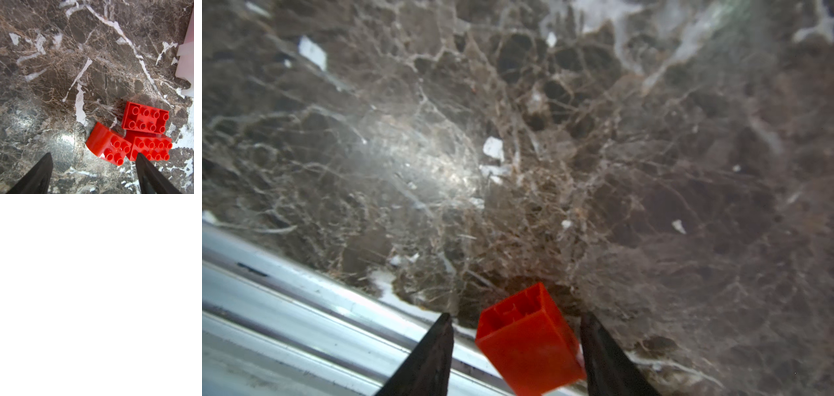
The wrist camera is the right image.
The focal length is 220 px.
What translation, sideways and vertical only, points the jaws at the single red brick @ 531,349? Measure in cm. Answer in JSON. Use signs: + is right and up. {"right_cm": 0.6, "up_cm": 0.0}
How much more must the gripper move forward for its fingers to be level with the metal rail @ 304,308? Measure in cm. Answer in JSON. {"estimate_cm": 0.9}
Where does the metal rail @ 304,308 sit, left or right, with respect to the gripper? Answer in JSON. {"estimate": "left"}
